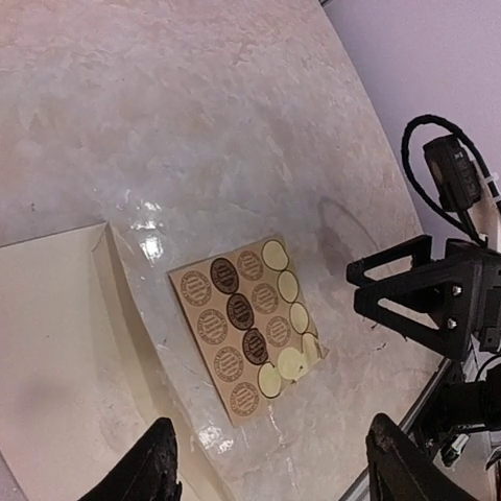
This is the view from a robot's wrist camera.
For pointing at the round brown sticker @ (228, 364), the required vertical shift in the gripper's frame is down.
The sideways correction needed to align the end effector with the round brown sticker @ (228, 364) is 2.8 cm to the left.
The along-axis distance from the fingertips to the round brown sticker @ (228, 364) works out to 12.4 cm.
